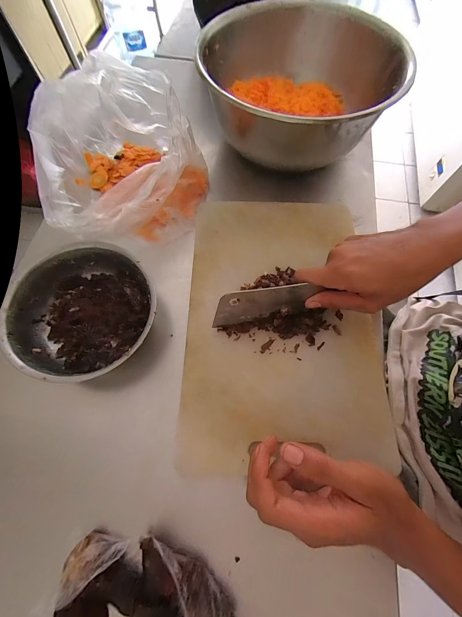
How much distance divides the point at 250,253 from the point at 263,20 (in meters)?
0.371

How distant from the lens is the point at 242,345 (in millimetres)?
313

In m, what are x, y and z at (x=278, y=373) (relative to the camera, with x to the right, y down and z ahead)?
(0.054, 0.075, 0.299)

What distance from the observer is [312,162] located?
15.89 inches

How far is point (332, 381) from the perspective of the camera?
293mm

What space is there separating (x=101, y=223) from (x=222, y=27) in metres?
0.358

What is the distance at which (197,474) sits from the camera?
9.89 inches

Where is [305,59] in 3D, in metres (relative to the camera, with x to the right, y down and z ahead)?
(0.124, -0.414, 0.434)

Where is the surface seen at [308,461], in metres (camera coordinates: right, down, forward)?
(0.061, 0.121, 0.207)

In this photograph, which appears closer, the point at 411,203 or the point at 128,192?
the point at 128,192

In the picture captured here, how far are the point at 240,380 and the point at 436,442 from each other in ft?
0.876

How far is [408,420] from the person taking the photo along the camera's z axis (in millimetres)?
339

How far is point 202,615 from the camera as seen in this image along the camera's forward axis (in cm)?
21.3

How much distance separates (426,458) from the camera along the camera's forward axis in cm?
32.0

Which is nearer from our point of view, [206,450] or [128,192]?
[206,450]

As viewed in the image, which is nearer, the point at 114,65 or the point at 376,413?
the point at 376,413

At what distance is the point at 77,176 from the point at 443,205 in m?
1.561

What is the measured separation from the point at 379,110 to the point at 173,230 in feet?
0.962

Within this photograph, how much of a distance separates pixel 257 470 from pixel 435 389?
272mm

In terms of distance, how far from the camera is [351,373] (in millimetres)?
296

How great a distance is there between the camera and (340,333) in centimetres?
31.6

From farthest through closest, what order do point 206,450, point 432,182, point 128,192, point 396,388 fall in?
point 432,182
point 396,388
point 128,192
point 206,450

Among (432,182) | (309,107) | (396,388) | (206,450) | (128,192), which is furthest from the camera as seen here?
(432,182)
